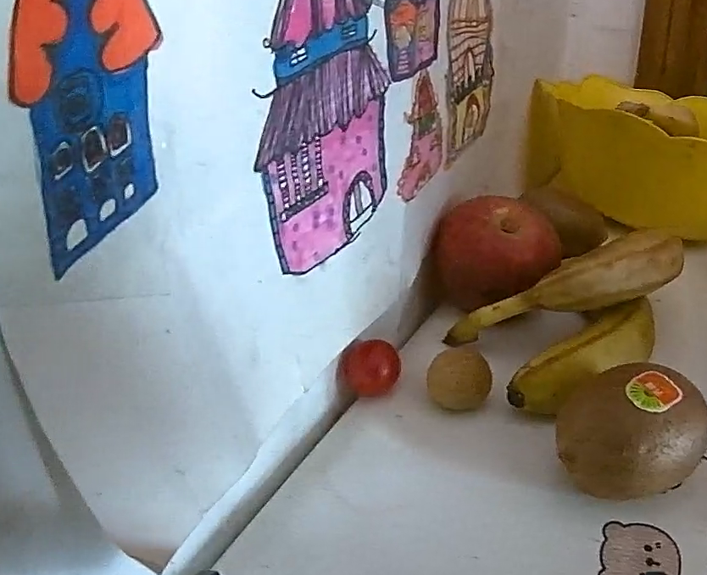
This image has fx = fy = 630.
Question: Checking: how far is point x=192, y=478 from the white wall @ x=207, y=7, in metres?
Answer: 0.129 metres.

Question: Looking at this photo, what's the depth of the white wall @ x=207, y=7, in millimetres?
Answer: 156 millimetres.

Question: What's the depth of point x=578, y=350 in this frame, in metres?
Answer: 0.273 metres.

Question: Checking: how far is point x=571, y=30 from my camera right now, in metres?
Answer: 0.578 metres.

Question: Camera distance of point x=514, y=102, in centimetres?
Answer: 44.0 centimetres.

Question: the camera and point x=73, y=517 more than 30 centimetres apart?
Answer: No.

